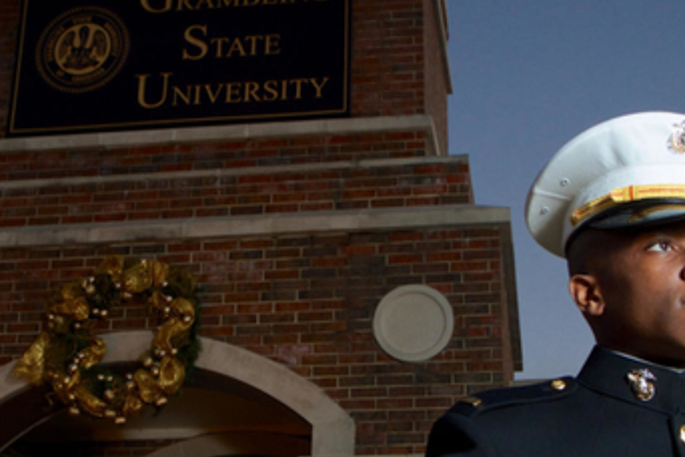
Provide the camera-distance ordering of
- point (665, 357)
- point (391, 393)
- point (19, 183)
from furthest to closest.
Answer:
point (19, 183) > point (391, 393) > point (665, 357)

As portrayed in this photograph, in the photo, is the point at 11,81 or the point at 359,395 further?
the point at 11,81

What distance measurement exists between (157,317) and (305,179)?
1.49 meters

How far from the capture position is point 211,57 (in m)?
9.98

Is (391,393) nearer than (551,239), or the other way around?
(551,239)

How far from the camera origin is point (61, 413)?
9.75 meters

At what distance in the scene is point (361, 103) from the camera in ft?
31.4

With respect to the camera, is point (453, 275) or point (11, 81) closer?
point (453, 275)

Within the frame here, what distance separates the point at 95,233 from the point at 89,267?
247mm

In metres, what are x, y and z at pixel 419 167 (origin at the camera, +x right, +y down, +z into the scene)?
(0.55, -0.43, 8.87)

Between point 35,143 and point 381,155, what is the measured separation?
2788 millimetres

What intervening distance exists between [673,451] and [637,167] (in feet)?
1.75

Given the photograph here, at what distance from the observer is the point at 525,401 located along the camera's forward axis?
217 centimetres

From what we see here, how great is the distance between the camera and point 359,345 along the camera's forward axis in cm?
829

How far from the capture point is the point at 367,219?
8543mm

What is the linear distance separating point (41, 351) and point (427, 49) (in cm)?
382

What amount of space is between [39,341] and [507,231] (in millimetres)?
3337

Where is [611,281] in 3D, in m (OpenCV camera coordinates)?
(0.49, 0.10, 2.26)

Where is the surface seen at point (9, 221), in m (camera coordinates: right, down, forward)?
(-2.50, -0.05, 9.42)

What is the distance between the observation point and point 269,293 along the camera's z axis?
860 centimetres

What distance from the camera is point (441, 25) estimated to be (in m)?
12.4

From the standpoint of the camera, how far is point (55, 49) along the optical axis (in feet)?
33.8

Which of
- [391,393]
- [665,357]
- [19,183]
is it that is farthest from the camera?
[19,183]
